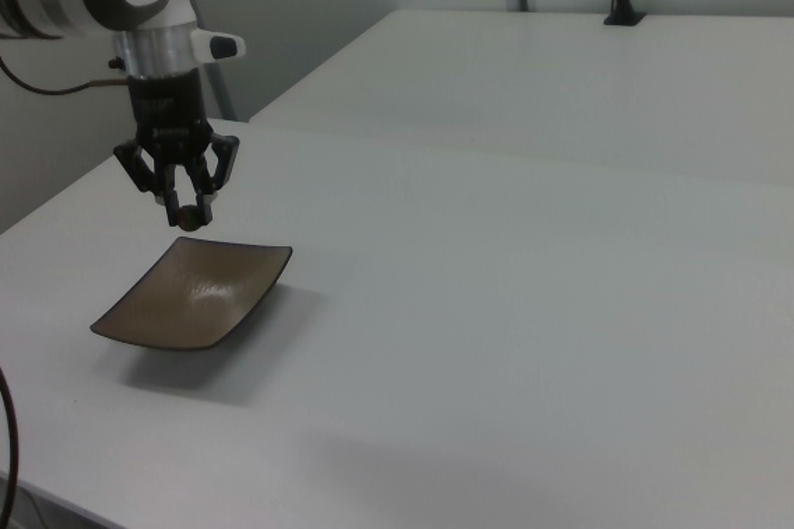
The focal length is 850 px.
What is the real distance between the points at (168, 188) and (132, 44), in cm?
17.5
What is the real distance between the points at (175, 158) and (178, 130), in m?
0.033
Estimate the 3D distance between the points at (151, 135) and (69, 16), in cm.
19.1
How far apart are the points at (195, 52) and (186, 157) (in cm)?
11.8
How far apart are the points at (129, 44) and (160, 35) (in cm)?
3.3
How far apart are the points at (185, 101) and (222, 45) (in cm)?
7.4
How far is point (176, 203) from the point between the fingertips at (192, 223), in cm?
2.9
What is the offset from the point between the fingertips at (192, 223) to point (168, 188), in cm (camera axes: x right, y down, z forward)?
-2.0, -4.0, -2.3
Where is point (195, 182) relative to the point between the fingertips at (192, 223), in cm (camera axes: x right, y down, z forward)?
1.3, -4.7, -3.2
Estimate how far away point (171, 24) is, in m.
0.870
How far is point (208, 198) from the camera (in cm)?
96.3
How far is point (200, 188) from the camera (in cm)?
95.3
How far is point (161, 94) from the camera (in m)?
0.891
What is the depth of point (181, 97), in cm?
90.0
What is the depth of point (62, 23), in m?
0.781
